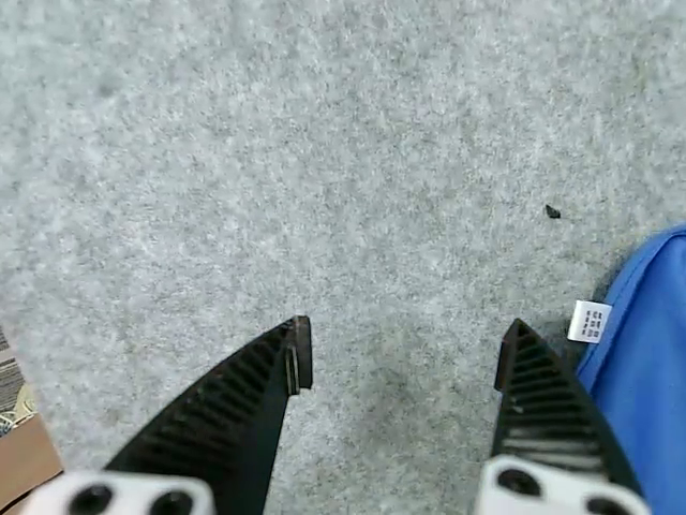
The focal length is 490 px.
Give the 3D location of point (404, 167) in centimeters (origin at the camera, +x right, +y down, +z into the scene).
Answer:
(2.6, -3.0, 17.4)

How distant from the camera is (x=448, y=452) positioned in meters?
0.183

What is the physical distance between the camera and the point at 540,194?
0.174 meters

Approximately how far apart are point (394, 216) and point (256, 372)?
0.288 feet

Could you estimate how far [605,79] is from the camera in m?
0.170

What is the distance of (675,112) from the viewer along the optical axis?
17.0cm

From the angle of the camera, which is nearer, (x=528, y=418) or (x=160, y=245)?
(x=528, y=418)

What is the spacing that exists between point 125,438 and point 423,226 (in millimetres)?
138

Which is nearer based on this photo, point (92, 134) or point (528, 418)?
point (528, 418)

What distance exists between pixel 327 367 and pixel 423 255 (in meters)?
0.055

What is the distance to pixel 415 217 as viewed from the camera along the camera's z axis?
0.575 ft

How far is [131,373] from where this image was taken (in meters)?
0.184

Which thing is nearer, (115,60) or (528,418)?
(528,418)

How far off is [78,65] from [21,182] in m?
0.047

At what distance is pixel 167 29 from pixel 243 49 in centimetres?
2.7

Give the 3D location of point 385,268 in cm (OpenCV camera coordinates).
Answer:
(2.0, 0.6, 17.7)

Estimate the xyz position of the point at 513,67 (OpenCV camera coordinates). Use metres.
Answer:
(0.064, -0.064, 0.170)

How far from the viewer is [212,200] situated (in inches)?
6.94

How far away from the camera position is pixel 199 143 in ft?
0.572

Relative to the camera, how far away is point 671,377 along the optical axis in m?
0.161

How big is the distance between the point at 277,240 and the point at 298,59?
0.064m
